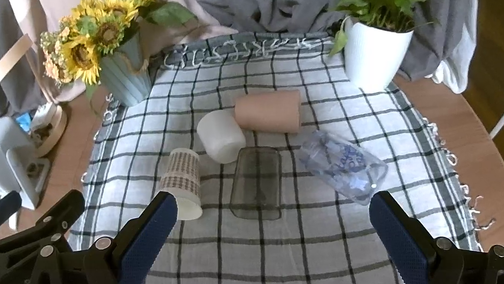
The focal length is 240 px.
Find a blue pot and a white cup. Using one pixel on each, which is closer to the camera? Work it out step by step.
Blue pot: at (128, 84), depth ≈ 44.2 cm
White cup: at (221, 136), depth ≈ 34.2 cm
Compare the depths: 34.2 < 44.2
Closer: white cup
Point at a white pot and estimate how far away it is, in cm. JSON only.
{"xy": [374, 51], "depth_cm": 39.0}
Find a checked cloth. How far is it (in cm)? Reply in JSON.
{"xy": [312, 276], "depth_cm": 25.7}
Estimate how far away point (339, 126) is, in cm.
41.4
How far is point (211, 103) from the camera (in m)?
0.474
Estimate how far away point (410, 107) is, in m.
0.425
